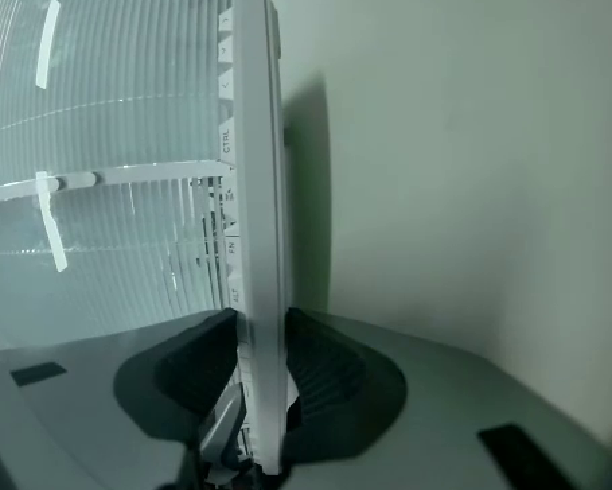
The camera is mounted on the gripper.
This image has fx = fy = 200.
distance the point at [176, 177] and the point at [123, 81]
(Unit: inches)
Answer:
They're about 9 inches apart.
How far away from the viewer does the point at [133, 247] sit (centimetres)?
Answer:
About 34 centimetres.
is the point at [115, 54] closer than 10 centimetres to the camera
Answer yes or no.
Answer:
no
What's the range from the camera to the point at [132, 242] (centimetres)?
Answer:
About 33 centimetres from the camera.
